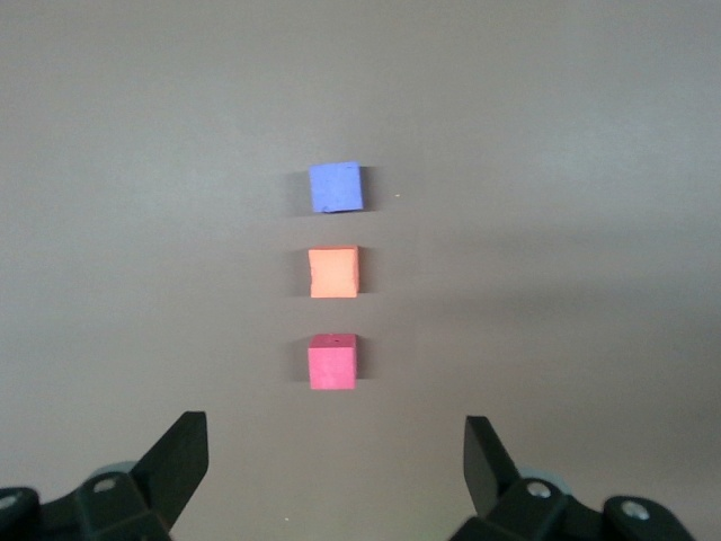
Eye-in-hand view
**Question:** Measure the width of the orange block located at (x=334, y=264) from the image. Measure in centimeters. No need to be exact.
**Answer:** 6

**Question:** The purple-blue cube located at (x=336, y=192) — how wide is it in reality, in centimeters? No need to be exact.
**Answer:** 6

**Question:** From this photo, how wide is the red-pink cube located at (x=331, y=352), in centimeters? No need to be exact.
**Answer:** 6

